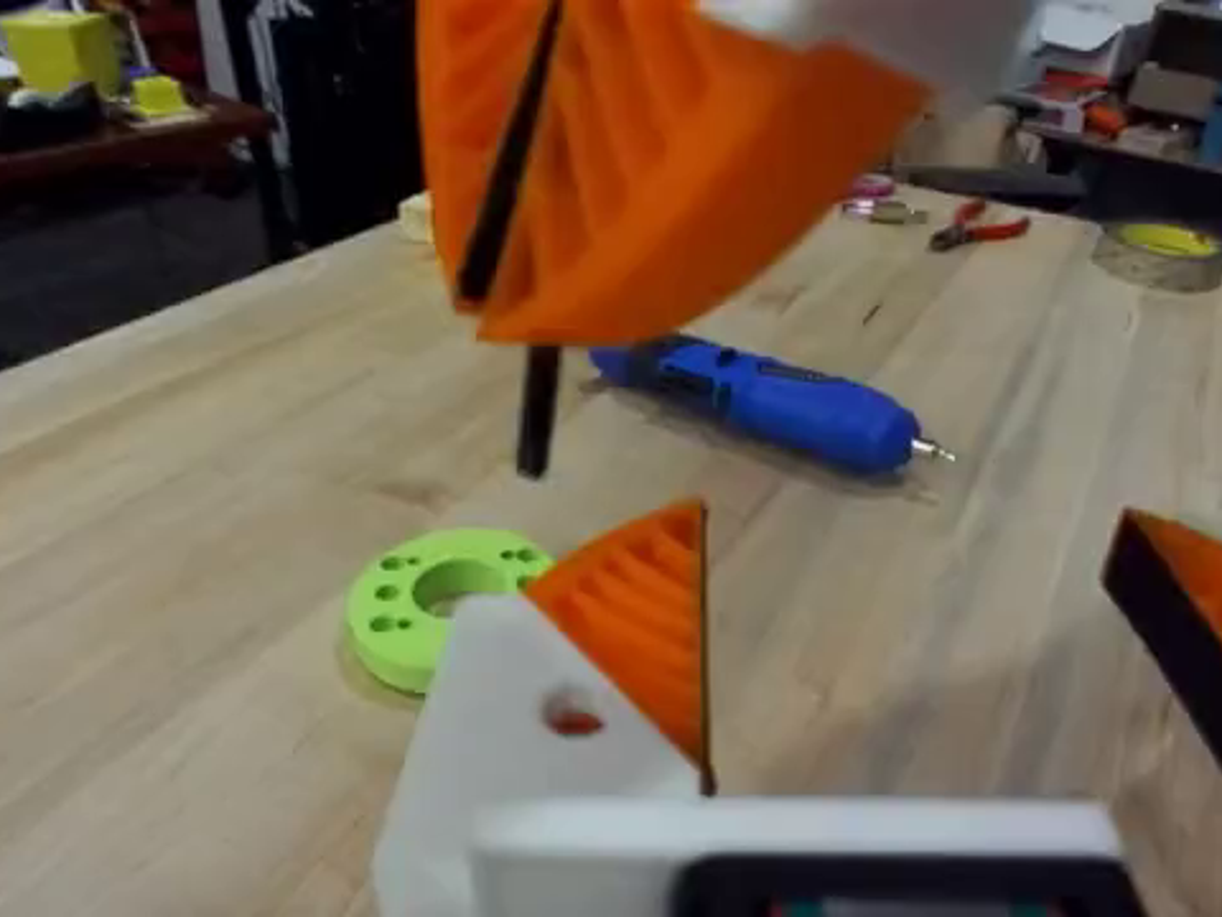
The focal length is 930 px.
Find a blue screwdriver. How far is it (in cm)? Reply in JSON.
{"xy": [821, 416], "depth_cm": 49.8}
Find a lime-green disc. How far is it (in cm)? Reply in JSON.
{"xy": [459, 561], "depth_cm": 40.6}
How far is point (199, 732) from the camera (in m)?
0.35
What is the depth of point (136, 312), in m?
2.60
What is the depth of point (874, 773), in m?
0.35
